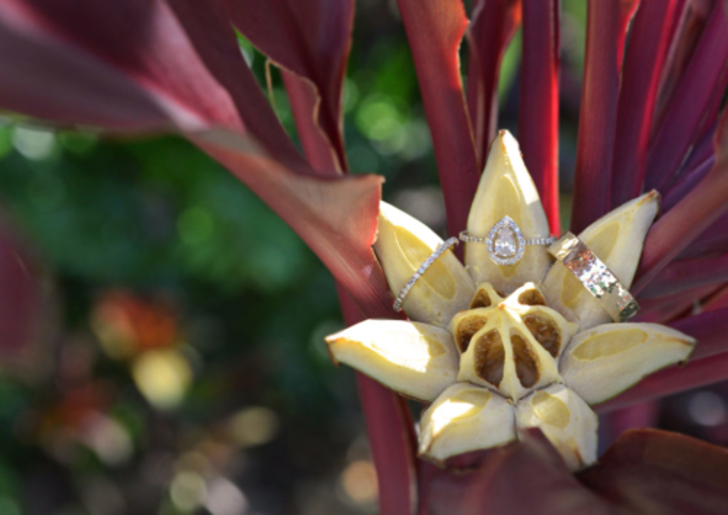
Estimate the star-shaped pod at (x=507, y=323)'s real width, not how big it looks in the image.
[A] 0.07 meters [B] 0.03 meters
A
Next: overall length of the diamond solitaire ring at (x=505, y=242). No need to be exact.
0.02 meters
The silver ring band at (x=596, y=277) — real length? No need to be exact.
0.02 meters
